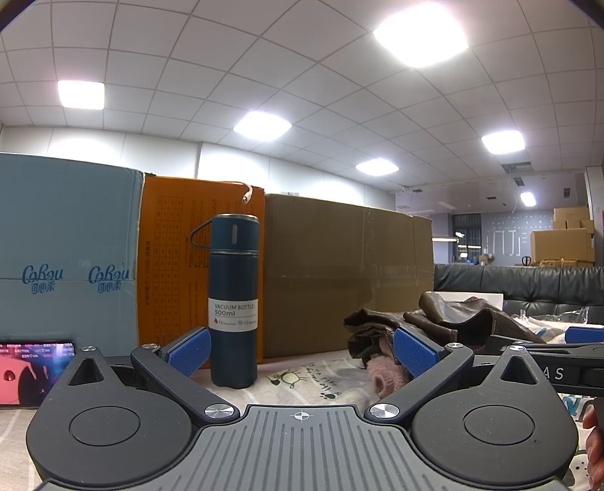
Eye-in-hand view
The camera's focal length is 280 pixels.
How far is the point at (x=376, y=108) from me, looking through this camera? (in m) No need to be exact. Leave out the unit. 2.7
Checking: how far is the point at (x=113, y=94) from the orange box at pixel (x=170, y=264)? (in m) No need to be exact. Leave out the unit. 3.1
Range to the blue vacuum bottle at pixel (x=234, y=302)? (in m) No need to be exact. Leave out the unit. 0.3
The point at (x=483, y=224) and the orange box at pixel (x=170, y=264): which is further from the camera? point at (x=483, y=224)
